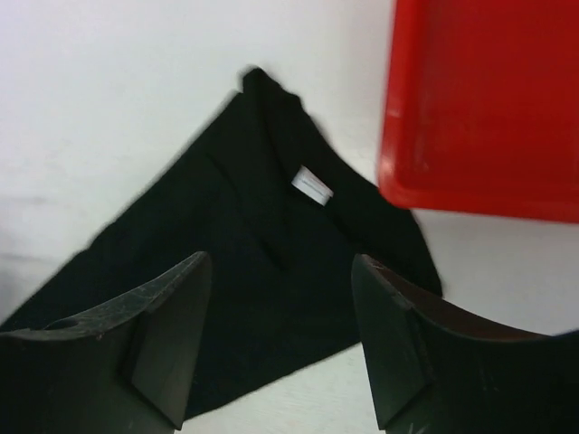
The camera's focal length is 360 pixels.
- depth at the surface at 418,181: 26.4 cm
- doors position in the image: not in this picture
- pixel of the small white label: 312,185
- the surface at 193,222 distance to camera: 36.4 cm
